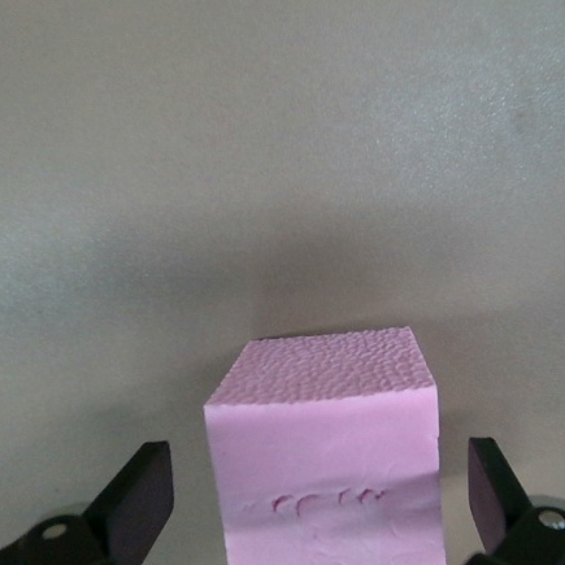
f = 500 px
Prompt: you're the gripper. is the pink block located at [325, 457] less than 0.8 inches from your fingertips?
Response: No.

